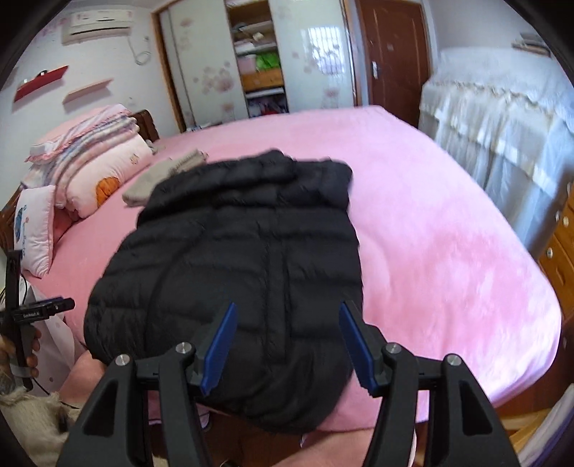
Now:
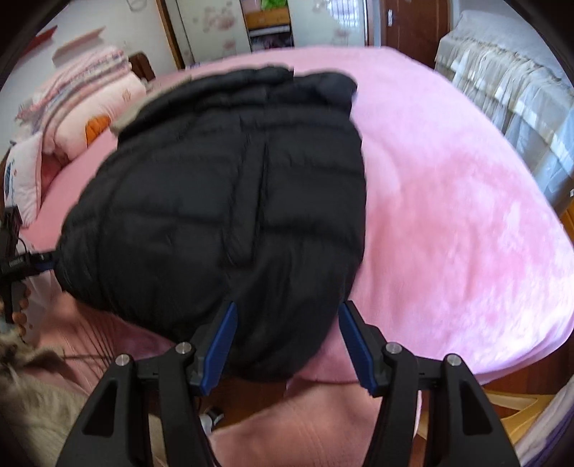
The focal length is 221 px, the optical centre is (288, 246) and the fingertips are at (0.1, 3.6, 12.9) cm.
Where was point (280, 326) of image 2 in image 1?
[308, 399]
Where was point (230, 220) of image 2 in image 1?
[266, 328]
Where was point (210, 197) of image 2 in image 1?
[246, 308]
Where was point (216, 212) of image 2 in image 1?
[255, 322]
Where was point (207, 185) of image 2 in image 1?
[243, 297]
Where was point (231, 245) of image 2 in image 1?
[269, 347]
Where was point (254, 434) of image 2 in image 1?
out of view
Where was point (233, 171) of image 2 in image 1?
[261, 285]
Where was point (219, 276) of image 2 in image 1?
[263, 369]
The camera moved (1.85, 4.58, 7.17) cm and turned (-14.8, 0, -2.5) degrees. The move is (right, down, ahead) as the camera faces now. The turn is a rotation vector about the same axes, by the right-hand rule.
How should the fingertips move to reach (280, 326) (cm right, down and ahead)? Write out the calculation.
Same point in image 1: (308, 399)
Lens distortion: too large to triangulate
Estimated depth ≈ 12.9 cm
Right of the camera ≈ -0.4 cm
Down from the camera ≈ 4.9 cm
Offset = (right, down, depth) - fingertips = (-0.4, 4.9, 12.9) - (0.1, 3.6, 12.9) = (-0.5, 1.3, 0.0) cm
Between the fingers? maybe
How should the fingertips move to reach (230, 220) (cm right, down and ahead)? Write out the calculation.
Same point in image 1: (266, 328)
Lens distortion: too large to triangulate
Estimated depth ≈ 15.8 cm
Right of the camera = (x - centre x) × depth / focal length = (230 - 288) × 15.8 / 221 = -4.1 cm
Down from the camera = (y - centre y) × depth / focal length = (220 - 246) × 15.8 / 221 = -1.9 cm
Offset = (right, down, depth) - fingertips = (-4.1, -1.9, 15.8) - (0.1, 3.6, 12.9) = (-4.2, -5.5, 2.9) cm
Between the fingers? no
